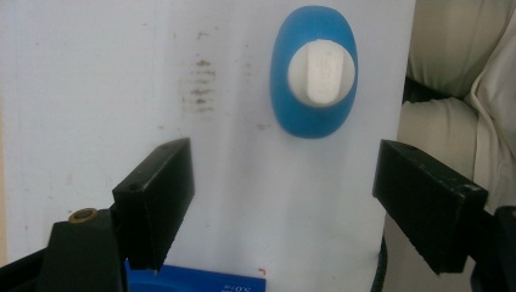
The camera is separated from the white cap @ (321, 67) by 0.122 m.
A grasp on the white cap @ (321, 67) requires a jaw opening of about 0.032 m.
